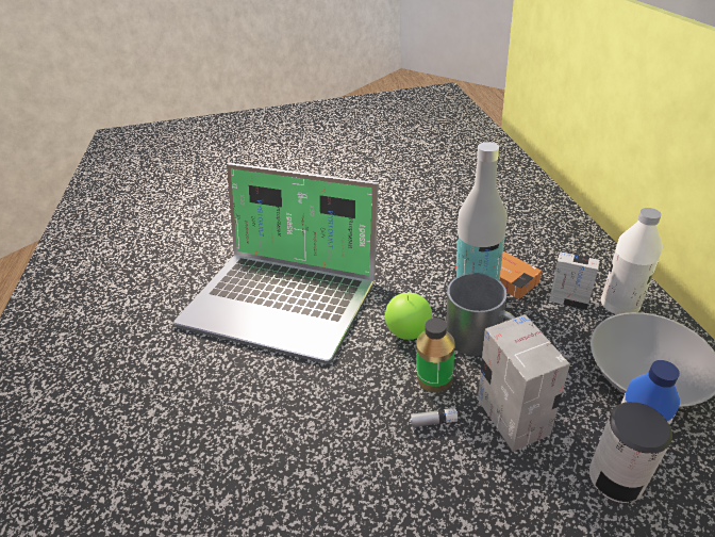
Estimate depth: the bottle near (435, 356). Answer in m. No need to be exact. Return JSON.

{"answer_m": 0.70}

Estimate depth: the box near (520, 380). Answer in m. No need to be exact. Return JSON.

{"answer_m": 0.58}

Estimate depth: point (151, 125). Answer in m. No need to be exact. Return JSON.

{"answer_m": 1.65}

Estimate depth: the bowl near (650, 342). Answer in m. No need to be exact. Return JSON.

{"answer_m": 0.77}

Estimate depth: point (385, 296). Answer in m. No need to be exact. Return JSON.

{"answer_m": 0.93}

